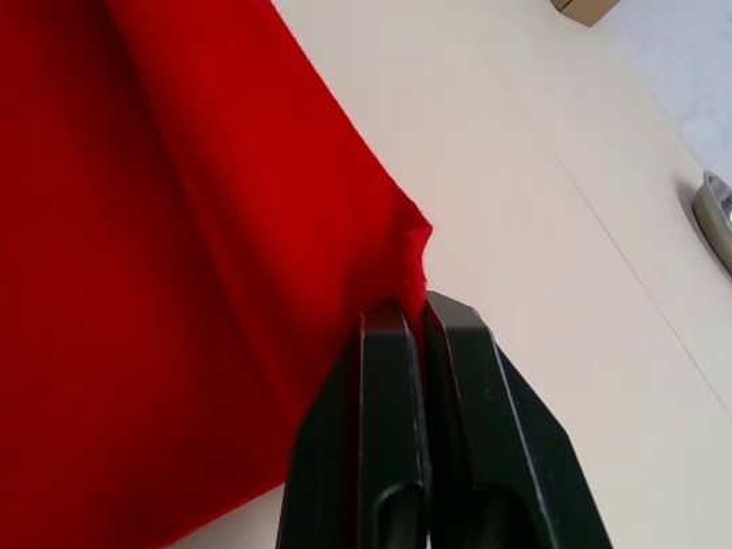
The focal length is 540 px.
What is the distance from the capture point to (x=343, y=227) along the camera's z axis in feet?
0.359

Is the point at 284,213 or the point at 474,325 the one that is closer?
the point at 474,325

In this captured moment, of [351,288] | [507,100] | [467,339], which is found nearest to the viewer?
[467,339]

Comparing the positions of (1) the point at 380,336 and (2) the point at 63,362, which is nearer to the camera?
(1) the point at 380,336

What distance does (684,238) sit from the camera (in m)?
0.407

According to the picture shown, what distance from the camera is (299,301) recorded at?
0.344ft

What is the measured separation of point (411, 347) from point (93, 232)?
0.084 metres

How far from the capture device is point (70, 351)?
0.106 meters

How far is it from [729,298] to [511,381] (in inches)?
16.55

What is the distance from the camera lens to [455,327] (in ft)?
0.243

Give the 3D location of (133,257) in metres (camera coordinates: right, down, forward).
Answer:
(-0.051, -0.004, 0.119)

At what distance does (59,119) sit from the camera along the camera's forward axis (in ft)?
0.422

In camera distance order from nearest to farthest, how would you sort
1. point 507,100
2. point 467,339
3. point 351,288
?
point 467,339 < point 351,288 < point 507,100

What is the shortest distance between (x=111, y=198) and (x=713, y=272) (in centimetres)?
43.5

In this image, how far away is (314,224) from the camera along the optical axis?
111 mm

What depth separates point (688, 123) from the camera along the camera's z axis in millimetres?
614

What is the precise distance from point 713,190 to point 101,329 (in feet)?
1.804

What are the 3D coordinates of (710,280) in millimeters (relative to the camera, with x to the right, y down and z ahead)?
(260, 5, 392)

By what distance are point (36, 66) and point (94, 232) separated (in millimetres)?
48

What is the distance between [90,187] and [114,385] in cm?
4.8

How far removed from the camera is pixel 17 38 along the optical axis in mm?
133

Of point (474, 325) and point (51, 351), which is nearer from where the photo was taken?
point (474, 325)

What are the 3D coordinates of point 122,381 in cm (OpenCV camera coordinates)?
(-4.8, 2.1, 10.7)
